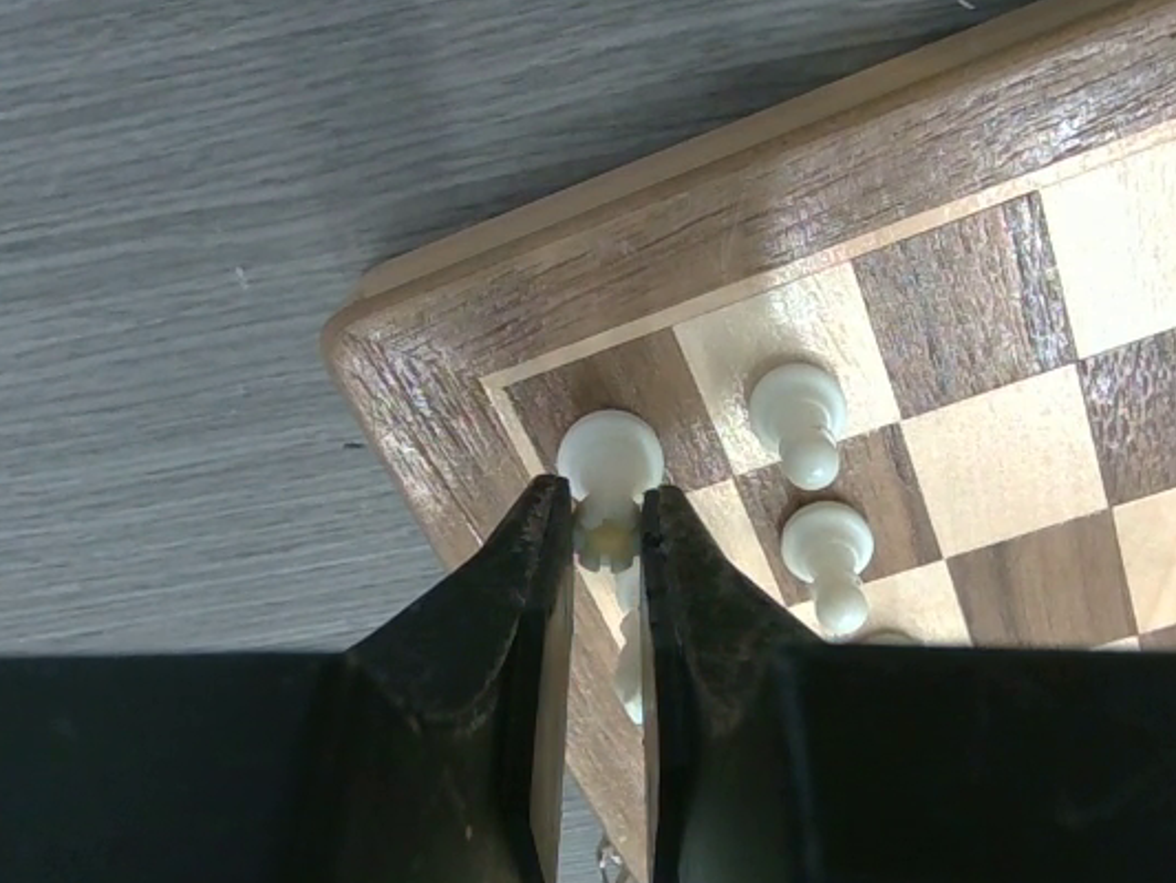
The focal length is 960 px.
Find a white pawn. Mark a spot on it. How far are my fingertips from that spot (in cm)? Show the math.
Where the fingertips would meet: at (599, 498), depth ≈ 14.9 cm
White pawn: at (793, 405), depth ≈ 15.3 cm
Forward = object depth − fingertip depth = 15.3 − 14.9 = 0.4 cm
Right of the fingertips ≈ 3.1 cm
Down from the fingertips ≈ -1.4 cm
Distance = √(forward² + right² + down²) = √(0.4² + 3.1² + (-1.4)²) = 3.4 cm
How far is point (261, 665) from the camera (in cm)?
3.4
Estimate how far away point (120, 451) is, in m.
0.195
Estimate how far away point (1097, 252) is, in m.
0.147
